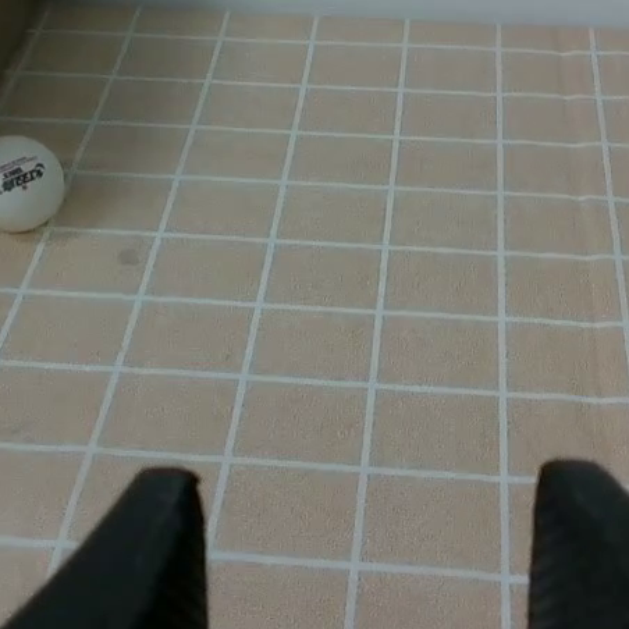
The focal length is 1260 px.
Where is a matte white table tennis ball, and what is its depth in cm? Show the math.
Position in the image: (13, 180)
Opposite edges: (14, 137), (14, 231)
Apparent size = 231 - 137 = 94 px
Physical size ≈ 3.9 cm
Depth = focal length × physical size / apparent size = 1260 × 3.9 / 94 = 52.3 cm
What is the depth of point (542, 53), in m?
0.638
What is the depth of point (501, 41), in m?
0.648
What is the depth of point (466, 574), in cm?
40.1
